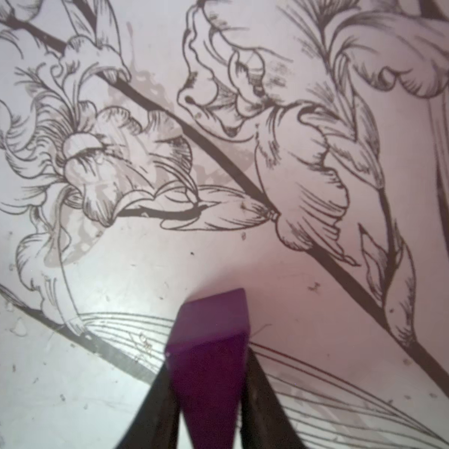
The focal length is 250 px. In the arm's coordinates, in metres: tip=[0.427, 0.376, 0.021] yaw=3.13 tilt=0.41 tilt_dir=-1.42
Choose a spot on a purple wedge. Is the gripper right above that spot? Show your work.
Purple wedge: pixel (210, 326)
Going straight down, the gripper lands at: (211, 363)
Gap right in the picture ≈ 0.001 m
Gap up in the picture ≈ 0.021 m
Picture right, in the arm's axes = (cos(yaw), sin(yaw)) = (cos(3.13), sin(3.13)) = (-1.000, 0.012)
Picture up, in the arm's axes = (-sin(yaw), cos(yaw)) = (-0.012, -1.000)
Move = gap right · picture right + gap up · picture up = 0.001 · (-1.000, 0.012) + 0.021 · (-0.012, -1.000) = (-0.001, -0.021) m
Target = tip + move = (0.427, 0.376) + (-0.001, -0.021) = (0.426, 0.355) m
Distance to move = √((-0.001)² + (-0.021)²) = 0.021 m
Lined up (within 0.02 m)? 0.021 ≥ 0.02, so no
